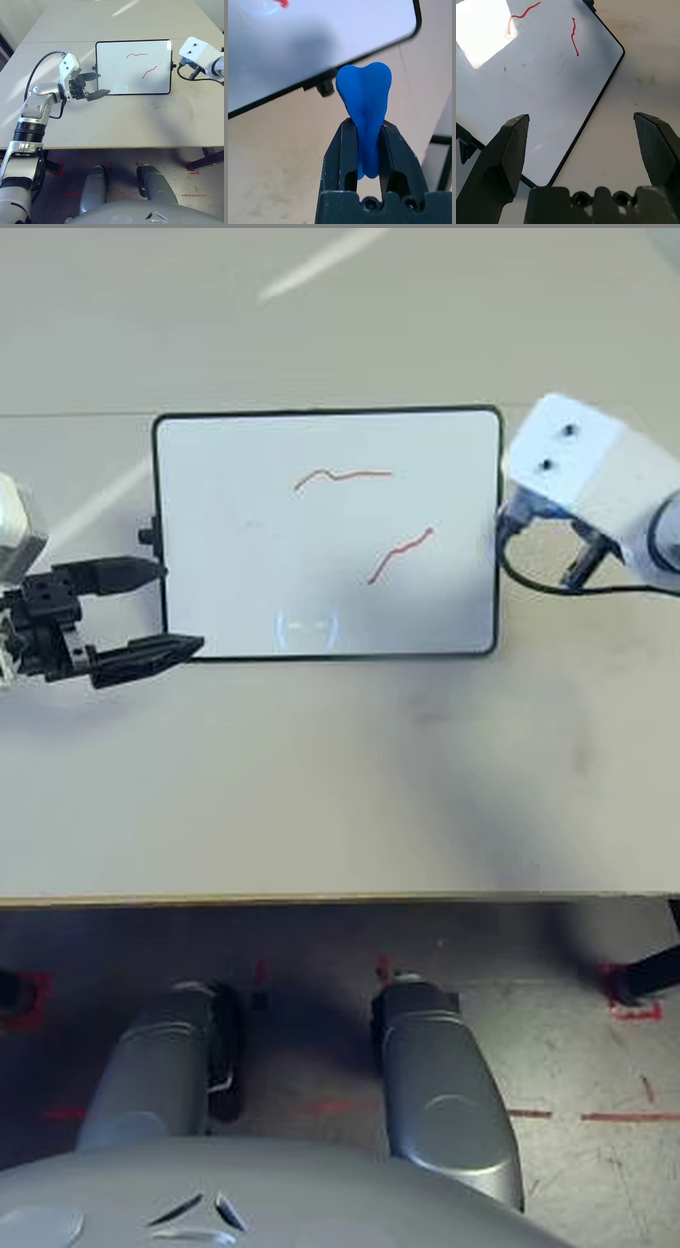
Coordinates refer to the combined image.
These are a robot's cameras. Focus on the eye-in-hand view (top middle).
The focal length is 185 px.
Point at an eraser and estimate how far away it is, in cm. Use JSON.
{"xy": [364, 107], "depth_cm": 10.5}
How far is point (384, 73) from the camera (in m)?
0.103
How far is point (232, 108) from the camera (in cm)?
16.1
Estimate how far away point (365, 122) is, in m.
0.106
